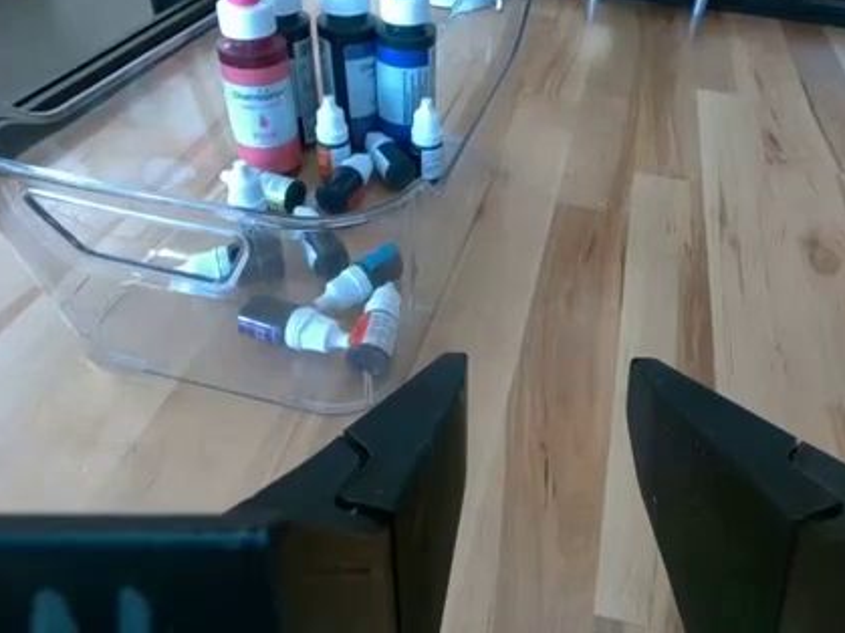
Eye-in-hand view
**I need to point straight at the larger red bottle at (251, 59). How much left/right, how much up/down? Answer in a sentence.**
Go 14 cm to the left and 5 cm up.

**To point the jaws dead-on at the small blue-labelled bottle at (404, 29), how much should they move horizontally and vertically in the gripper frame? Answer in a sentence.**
The alignment correction needed for the small blue-labelled bottle at (404, 29) in gripper coordinates is 6 cm to the left and 6 cm up.

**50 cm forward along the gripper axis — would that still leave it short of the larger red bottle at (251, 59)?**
nope

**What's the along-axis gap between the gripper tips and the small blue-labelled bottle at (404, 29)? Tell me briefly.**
Still 28 cm.

